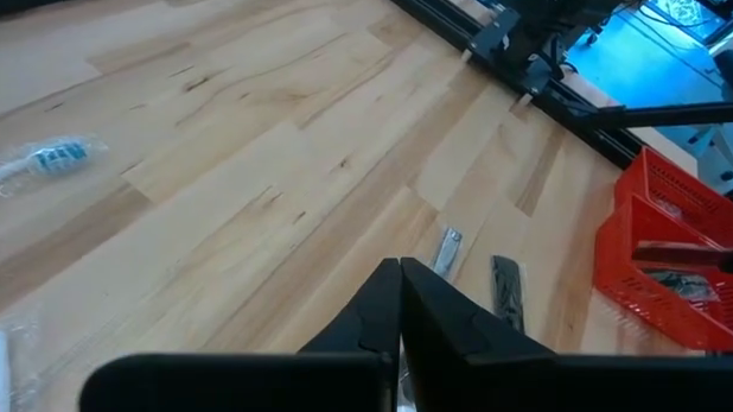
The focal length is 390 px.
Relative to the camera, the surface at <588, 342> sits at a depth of 14.1 inches.
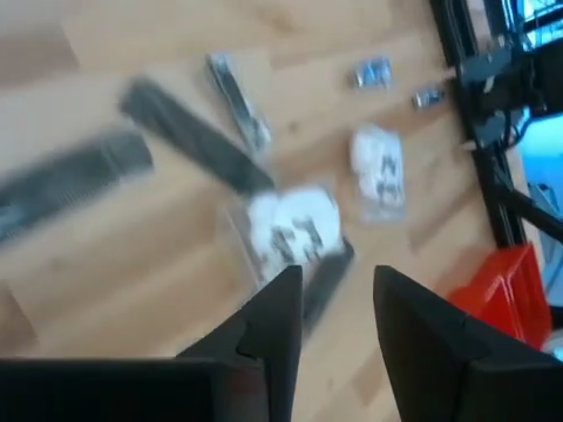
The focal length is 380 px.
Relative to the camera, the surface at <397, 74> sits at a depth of 17.6 inches.
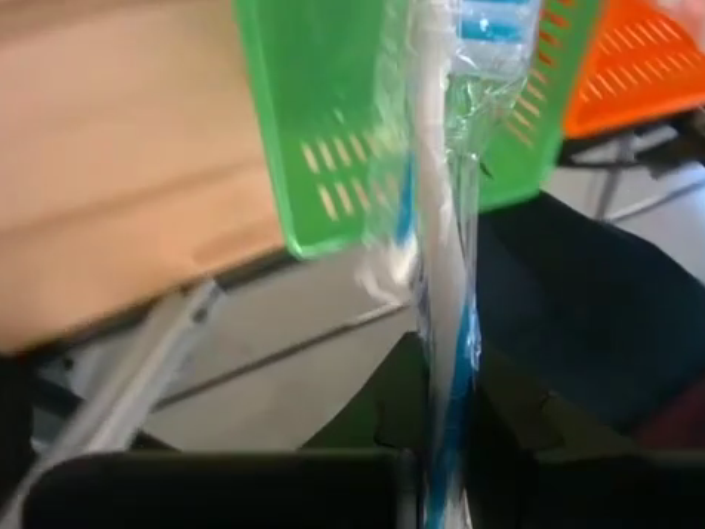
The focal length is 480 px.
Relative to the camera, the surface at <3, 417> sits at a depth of 9.3 inches.
